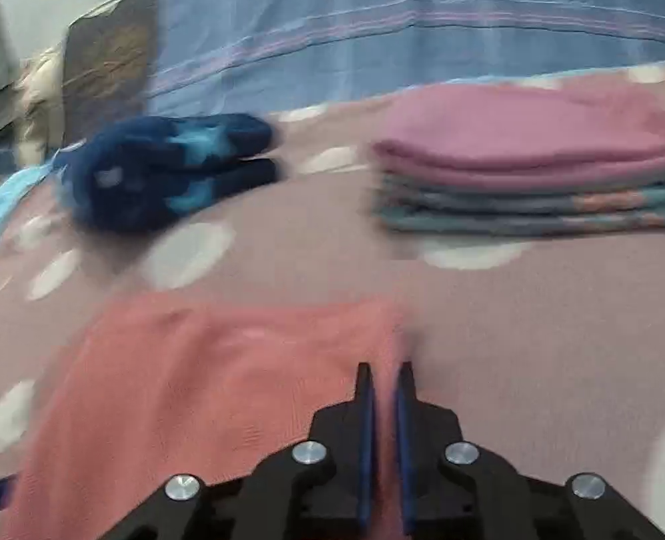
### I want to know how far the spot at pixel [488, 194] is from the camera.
8.0 inches

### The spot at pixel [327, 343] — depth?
6.1 inches

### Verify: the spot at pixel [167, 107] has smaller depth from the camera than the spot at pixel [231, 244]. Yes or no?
no

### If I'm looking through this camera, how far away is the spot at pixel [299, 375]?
5.8 inches

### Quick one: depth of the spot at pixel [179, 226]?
12.8 inches

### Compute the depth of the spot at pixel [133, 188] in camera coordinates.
11.8 inches

